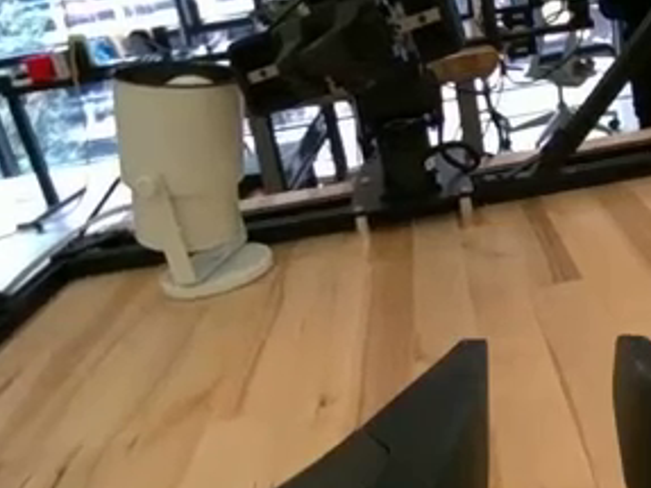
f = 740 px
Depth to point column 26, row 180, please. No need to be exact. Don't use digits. four hundred eighty-two centimetres
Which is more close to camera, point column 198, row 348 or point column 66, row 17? point column 198, row 348
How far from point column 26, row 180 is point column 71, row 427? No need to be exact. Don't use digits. four hundred fifty-nine centimetres
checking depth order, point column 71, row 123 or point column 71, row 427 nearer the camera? point column 71, row 427
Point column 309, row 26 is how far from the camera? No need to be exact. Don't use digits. fifty-eight centimetres
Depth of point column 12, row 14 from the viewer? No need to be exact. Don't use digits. four hundred fifty-six centimetres
